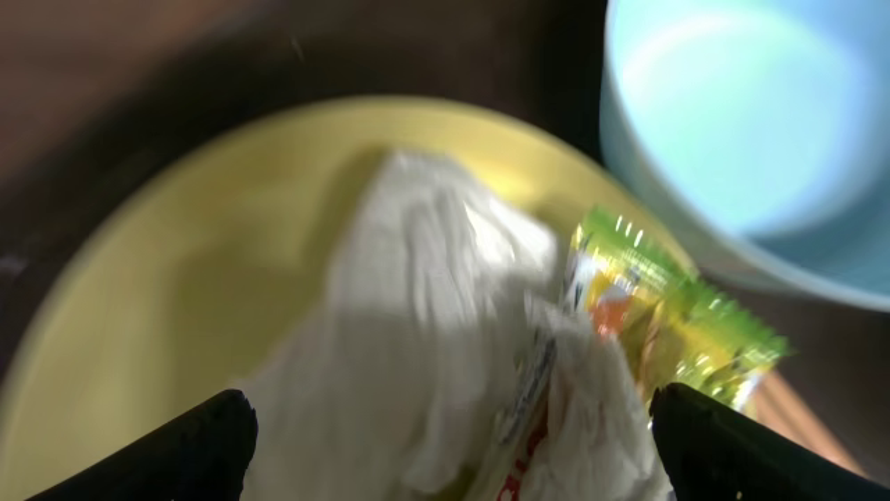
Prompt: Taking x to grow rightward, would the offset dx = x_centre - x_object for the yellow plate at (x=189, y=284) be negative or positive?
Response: positive

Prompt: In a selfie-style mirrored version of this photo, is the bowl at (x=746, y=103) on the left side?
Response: yes

